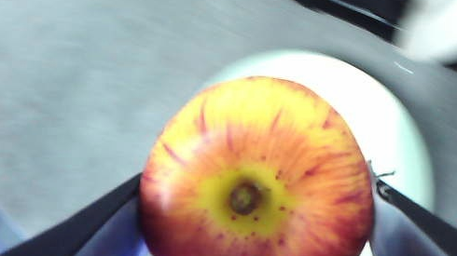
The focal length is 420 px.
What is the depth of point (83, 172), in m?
0.403
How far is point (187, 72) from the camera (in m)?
0.401
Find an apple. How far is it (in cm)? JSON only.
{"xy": [256, 203], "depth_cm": 11.6}
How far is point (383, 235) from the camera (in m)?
0.118
